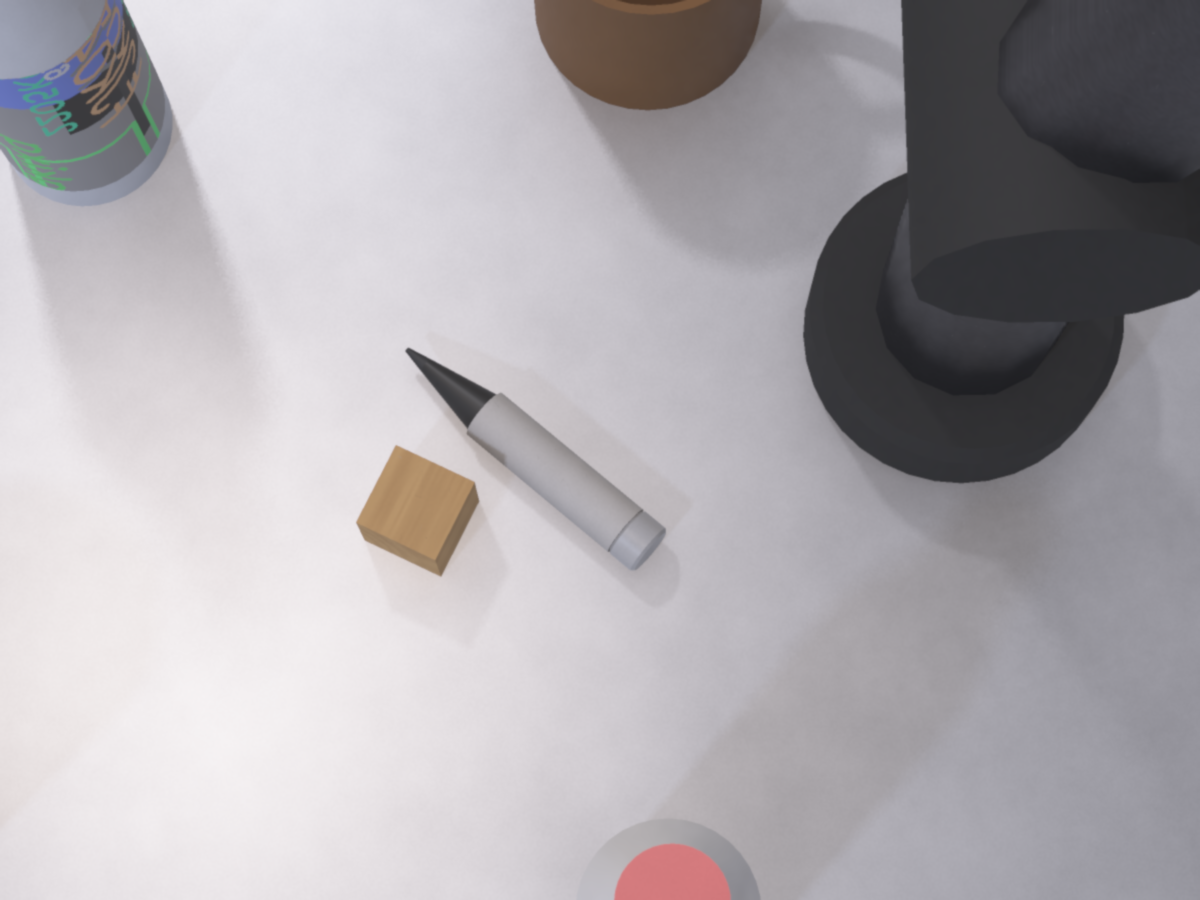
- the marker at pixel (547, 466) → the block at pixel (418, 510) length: 4.5 centimeters
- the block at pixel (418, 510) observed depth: 77.2 centimeters
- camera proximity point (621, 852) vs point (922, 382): Point (621, 852)
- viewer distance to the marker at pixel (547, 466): 78.6 centimeters
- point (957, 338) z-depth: 72.1 centimeters
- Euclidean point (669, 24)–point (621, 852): 26.6 centimeters
